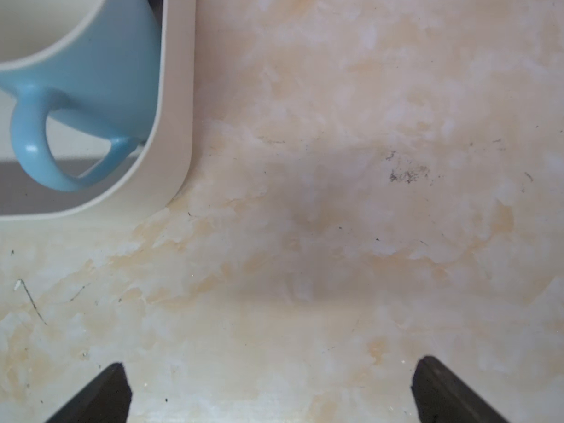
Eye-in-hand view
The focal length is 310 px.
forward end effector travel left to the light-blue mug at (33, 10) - 118 millimeters
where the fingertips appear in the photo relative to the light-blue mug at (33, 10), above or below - below
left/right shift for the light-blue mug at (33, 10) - 117 millimeters to the left
